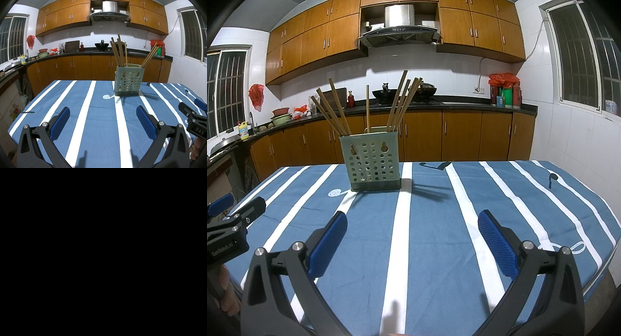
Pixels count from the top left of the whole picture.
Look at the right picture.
1. What is the distance between the camera and the spot at x=332, y=44?
1211 mm
2. Could you work out the distance between the spot at x=332, y=44 and the pale green perforated utensil holder at x=374, y=165?
1835 mm
3. Give me the depth of the pale green perforated utensil holder at x=374, y=165.
353 mm
4. What's the depth to the spot at x=311, y=132?
1457 mm
5. Depth check: which is nearer the camera, the spot at x=331, y=120 or the spot at x=441, y=295?
the spot at x=441, y=295
6. Along the viewing direction, how far away is the spot at x=335, y=265?
184 mm
